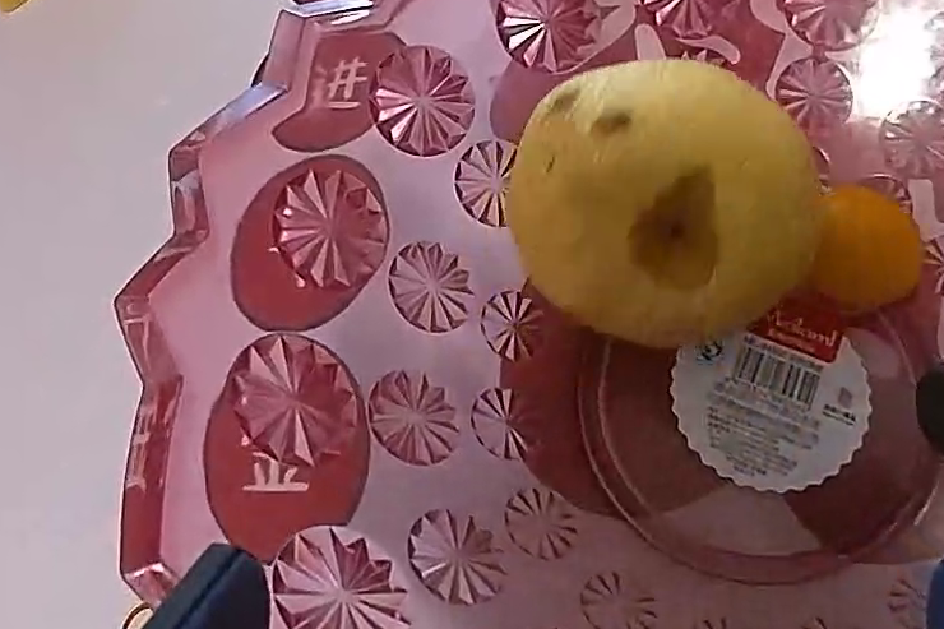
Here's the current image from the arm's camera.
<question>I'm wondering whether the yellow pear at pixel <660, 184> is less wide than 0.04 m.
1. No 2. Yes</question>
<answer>1.</answer>
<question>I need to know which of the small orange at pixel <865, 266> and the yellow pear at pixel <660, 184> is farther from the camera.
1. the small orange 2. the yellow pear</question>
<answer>1.</answer>
